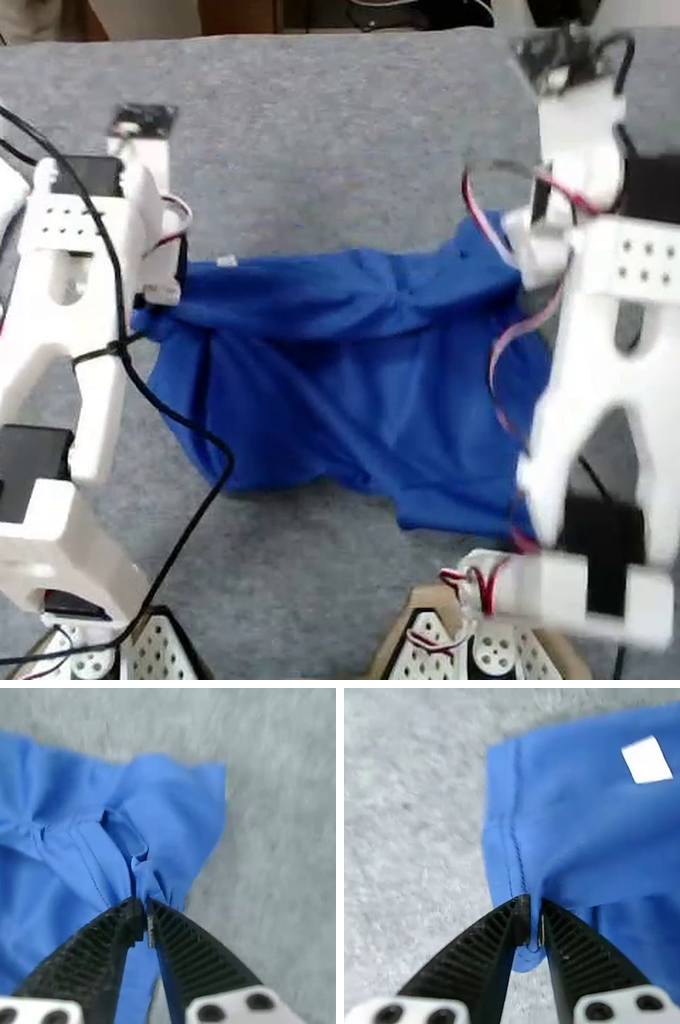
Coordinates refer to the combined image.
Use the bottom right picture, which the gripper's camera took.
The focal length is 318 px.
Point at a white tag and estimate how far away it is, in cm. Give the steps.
Location: (646, 760)
Edges: (636, 741), (654, 781)
Apparent size = sqrt((654 - 636)^2 + (781 - 741)^2) = 44 px
True size: about 2.1 cm
Depth = focal length * true size / apparent size = 318 * 2.1 / 44 = 15.2 cm
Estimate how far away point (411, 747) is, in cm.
17.1
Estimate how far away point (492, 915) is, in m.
0.12
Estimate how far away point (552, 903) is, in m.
0.13
